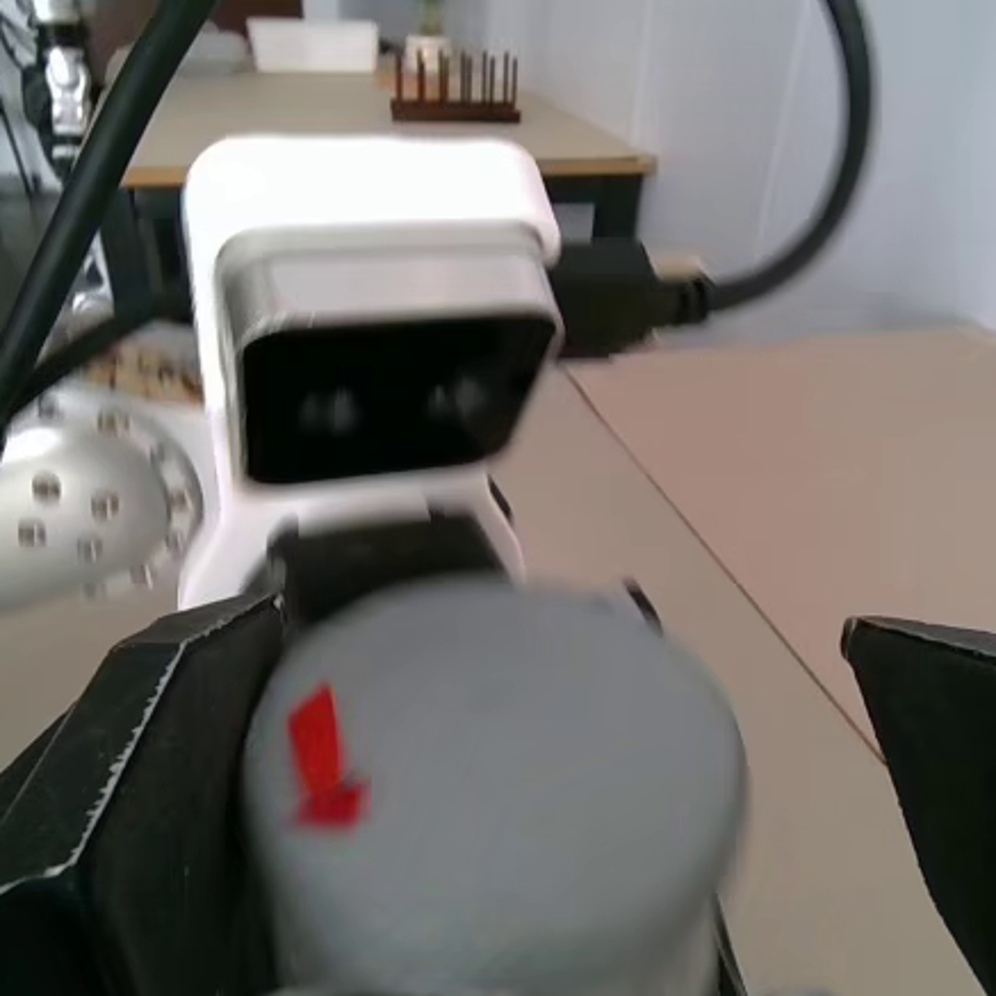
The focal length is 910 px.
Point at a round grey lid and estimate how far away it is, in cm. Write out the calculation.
Pixel: (545, 757)
Edge pixels: (244, 781), (743, 790)
Apparent size = √((743 - 244)² + (790 - 781)²) = 499 px
Real size ≈ 4.4 cm
Depth = focal length · real size / apparent size = 910 · 4.4 / 499 = 8.0 cm
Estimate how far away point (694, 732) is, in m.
0.083
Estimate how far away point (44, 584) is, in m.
0.206
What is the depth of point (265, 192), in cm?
10.4
